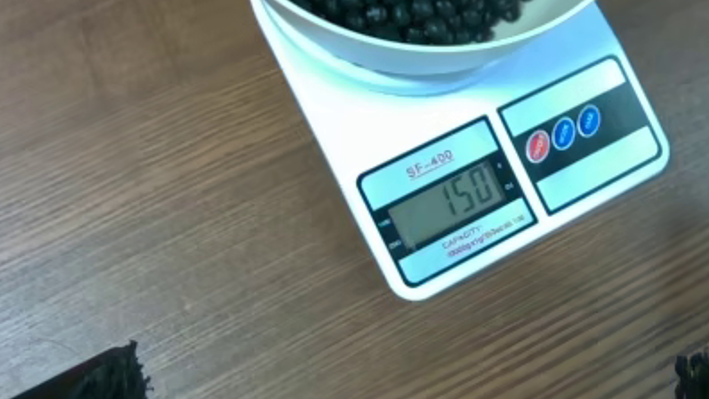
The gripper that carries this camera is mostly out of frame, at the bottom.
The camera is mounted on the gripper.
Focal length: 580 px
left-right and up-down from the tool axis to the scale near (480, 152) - 1.0 inches to the right and 1.4 inches down.
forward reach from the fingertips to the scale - 6.9 inches.
